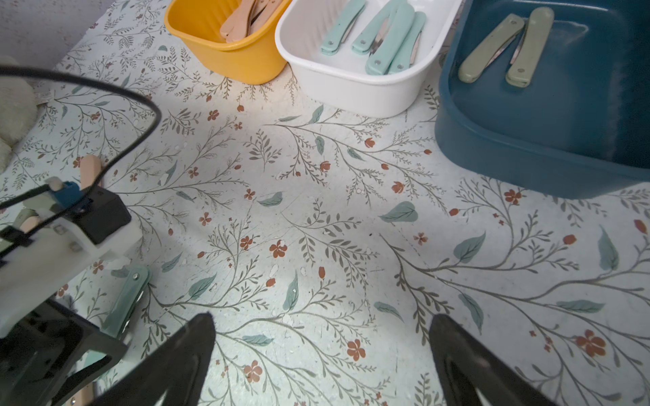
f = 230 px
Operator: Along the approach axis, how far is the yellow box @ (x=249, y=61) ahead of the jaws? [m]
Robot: 0.242 meters or so.
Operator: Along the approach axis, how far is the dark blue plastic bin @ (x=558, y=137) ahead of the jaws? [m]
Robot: 0.152 meters or so.
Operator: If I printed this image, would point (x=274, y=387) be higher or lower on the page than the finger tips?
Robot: In the image, point (x=274, y=387) appears lower than the finger tips.
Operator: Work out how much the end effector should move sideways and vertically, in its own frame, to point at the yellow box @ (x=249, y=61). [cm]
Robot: You'd move 8.8 centimeters to the left and 10.3 centimeters up.
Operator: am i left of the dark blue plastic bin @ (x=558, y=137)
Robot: Yes.
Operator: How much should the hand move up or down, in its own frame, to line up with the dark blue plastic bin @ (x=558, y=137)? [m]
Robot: Move 0.041 meters up.
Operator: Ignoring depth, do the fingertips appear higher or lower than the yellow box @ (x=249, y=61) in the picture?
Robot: The fingertips are lower in the picture.
